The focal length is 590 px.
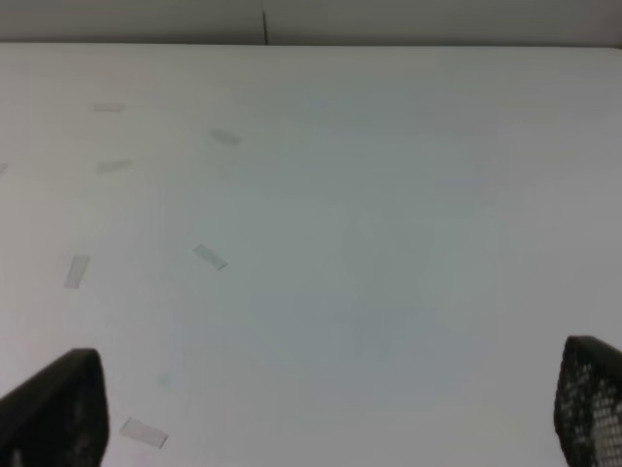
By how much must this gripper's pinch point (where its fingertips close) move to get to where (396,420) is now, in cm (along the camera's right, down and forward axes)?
(5.1, 9.0, 26.1)

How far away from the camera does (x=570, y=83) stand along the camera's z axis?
0.621 m

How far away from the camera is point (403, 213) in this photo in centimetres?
49.9

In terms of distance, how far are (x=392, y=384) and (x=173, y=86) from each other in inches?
15.20

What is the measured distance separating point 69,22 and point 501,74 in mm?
477

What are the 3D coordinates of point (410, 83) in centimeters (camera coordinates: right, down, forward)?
(10.2, -15.7, 62.0)

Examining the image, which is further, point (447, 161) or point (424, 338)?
point (447, 161)

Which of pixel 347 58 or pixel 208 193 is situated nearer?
pixel 208 193

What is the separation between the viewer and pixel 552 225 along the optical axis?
1.607 ft

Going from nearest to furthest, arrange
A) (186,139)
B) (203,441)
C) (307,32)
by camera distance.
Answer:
(203,441)
(186,139)
(307,32)

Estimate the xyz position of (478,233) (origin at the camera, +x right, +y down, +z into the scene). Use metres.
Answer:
(0.135, -0.001, 0.484)

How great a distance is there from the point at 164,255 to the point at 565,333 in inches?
11.82

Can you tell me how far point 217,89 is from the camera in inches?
23.97

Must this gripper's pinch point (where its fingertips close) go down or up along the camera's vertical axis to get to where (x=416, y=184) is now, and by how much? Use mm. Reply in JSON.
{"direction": "up", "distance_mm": 74}

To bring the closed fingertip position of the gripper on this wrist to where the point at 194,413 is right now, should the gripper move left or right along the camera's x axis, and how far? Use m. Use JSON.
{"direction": "left", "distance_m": 0.078}

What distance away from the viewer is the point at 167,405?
0.380m

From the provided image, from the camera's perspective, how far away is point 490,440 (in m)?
0.373

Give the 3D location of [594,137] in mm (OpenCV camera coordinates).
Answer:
(265, -91, 564)

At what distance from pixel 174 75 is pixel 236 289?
28.9 centimetres

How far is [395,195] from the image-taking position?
20.21 inches

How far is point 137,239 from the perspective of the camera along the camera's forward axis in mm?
472

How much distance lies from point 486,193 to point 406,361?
18.4cm

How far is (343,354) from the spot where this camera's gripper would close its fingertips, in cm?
29.7

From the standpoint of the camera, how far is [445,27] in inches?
26.26

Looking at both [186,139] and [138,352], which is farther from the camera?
[186,139]

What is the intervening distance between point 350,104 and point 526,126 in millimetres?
171

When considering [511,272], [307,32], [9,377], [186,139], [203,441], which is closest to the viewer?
[9,377]
